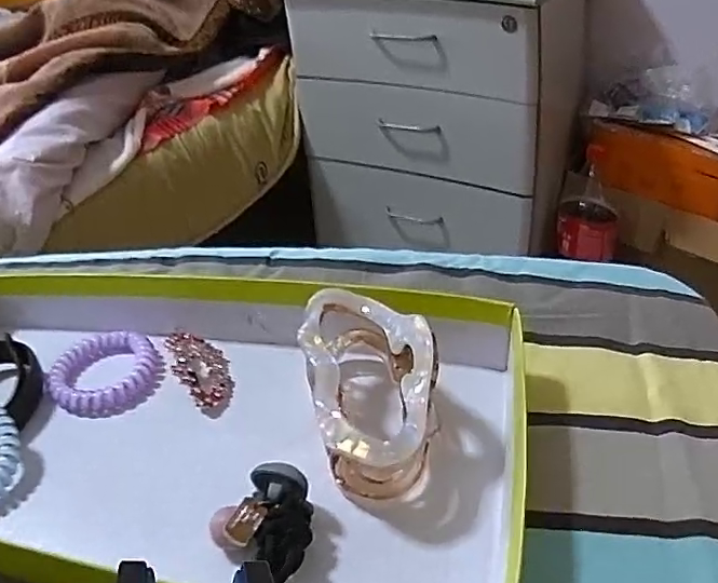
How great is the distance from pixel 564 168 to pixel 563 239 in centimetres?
13.9

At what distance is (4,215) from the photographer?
2.107 feet

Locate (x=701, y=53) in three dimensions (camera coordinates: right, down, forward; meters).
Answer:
(0.671, -0.469, 1.093)

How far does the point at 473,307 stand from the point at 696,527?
0.127 m

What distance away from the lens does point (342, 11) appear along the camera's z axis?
929 mm

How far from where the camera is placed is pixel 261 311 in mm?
300

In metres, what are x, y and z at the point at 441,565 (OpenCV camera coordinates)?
(0.030, 0.088, 0.207)

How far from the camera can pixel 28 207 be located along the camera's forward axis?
0.670 metres

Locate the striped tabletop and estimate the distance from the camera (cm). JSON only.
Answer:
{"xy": [645, 436], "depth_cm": 25.6}

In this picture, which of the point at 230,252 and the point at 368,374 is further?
the point at 230,252

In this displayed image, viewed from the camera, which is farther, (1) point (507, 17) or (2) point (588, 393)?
(1) point (507, 17)

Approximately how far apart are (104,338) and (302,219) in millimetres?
943

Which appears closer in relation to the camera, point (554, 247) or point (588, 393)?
point (588, 393)

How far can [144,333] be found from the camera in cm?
31.6

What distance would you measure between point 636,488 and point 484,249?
2.708 feet

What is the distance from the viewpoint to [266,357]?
29.8 centimetres

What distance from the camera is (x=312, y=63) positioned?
1002 millimetres

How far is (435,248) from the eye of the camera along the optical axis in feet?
3.571
